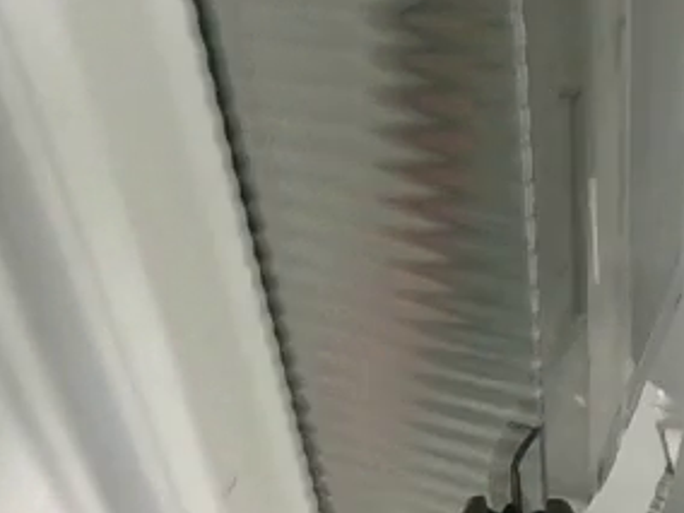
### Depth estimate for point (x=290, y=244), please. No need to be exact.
22 cm

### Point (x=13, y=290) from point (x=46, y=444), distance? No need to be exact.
3 cm

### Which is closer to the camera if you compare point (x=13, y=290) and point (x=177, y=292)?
point (x=13, y=290)

